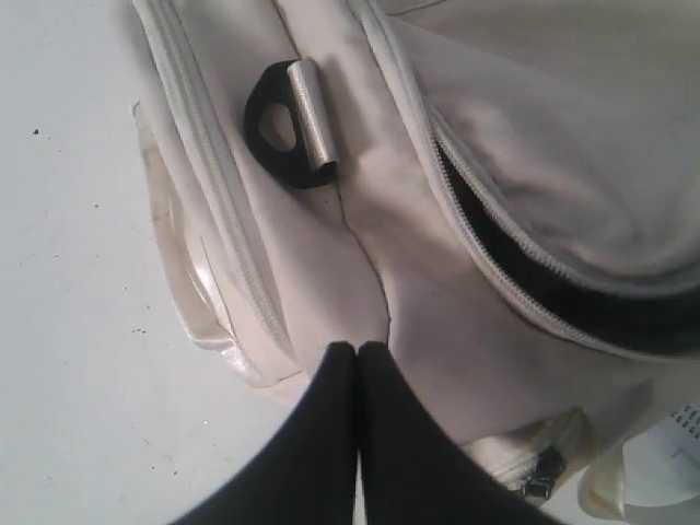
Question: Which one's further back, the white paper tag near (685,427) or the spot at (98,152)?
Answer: spot at (98,152)

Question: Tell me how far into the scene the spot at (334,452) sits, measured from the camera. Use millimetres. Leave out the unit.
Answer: 76

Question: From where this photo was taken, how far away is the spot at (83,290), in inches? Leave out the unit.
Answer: 13.9

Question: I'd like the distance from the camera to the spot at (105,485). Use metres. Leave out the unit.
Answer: 0.326

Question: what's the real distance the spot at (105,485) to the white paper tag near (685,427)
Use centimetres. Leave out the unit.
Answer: 34.1

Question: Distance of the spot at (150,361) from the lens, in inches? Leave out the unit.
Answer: 13.4

